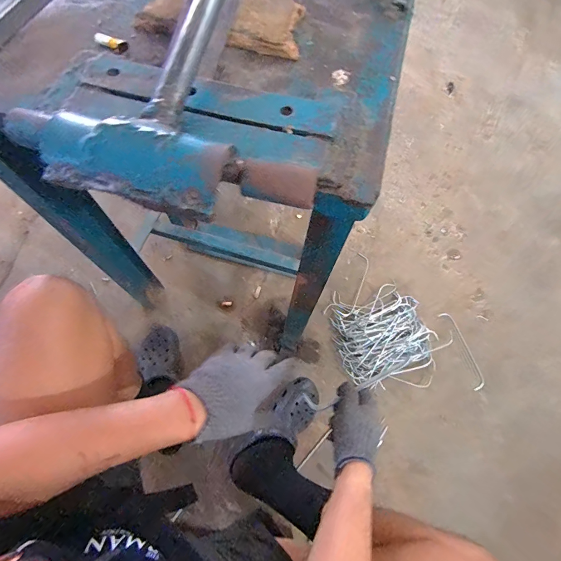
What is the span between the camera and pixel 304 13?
12.02 inches

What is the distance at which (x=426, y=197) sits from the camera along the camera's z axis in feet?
3.525

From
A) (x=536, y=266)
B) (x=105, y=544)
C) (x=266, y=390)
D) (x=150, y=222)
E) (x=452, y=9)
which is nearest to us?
(x=105, y=544)

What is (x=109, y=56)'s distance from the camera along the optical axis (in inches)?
10.92

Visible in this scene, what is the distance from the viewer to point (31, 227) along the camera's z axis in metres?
1.028

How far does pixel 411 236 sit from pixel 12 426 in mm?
960

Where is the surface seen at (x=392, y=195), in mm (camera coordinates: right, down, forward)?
(333, -257, 1040)

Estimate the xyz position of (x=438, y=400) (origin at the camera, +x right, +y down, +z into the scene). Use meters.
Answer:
(0.384, 0.290, 0.888)

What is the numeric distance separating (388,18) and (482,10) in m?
1.476

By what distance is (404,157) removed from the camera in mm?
1104

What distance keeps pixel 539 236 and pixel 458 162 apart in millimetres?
323

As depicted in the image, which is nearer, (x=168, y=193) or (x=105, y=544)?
(x=168, y=193)

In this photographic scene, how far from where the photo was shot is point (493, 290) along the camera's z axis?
0.971 meters

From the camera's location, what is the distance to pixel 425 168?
3.613 feet

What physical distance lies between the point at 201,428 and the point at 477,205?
1.036m

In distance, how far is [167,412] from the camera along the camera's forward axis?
0.418 metres

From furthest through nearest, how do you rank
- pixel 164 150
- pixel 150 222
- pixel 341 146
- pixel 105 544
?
pixel 150 222 → pixel 105 544 → pixel 341 146 → pixel 164 150

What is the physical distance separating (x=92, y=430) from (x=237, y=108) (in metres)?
0.364

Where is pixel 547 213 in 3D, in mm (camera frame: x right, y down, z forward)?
(794, -202, 1054)

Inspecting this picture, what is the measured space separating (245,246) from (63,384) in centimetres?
51.8

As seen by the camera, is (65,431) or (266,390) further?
(266,390)

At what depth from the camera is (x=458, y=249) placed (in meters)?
1.014

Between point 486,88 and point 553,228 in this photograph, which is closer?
point 553,228
